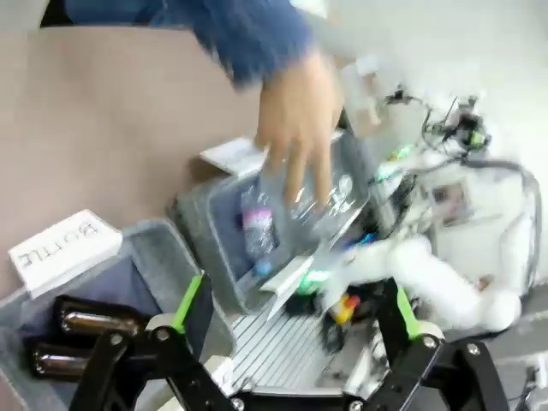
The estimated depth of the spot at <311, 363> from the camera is 97.7 cm.
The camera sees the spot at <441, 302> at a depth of 74.8 cm.
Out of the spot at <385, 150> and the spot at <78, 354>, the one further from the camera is the spot at <385, 150>.
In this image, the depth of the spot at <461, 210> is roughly 253.2 cm.
